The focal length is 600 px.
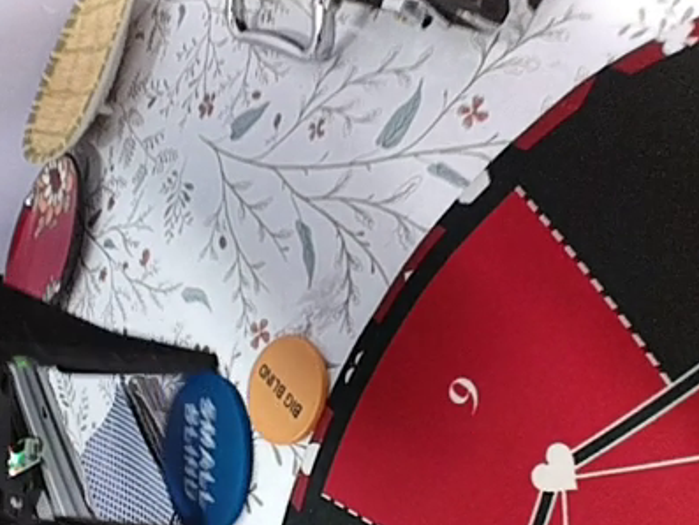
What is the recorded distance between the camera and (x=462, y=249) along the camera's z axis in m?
0.220

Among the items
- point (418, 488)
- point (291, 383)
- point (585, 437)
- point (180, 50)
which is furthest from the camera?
point (180, 50)

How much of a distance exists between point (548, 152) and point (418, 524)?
141mm

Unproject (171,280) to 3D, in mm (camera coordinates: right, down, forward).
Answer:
(-104, 10, 342)

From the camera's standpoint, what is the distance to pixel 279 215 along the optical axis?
0.294 m

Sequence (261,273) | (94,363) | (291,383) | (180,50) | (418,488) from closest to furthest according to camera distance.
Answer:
(94,363), (418,488), (291,383), (261,273), (180,50)

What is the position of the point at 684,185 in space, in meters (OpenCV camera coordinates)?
(0.107, -0.026, 0.172)

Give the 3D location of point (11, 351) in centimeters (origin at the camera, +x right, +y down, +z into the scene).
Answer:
(-8.9, 2.2, 13.9)

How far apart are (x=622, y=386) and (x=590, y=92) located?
0.104 m

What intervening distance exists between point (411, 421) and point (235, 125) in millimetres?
206

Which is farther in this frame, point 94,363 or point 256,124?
point 256,124

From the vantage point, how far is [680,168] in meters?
0.174

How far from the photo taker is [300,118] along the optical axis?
0.302 meters

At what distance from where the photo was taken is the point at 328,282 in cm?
26.2

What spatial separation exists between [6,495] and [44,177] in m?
0.404

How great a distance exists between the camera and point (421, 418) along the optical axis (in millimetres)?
213

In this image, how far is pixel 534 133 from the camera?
0.695 ft

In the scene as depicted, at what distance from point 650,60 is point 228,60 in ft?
0.856

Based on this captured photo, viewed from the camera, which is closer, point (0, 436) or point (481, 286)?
point (0, 436)

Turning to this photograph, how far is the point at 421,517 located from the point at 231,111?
0.250 meters

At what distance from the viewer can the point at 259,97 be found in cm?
33.1

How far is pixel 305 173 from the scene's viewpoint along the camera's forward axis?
11.37 inches

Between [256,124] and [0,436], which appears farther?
[256,124]
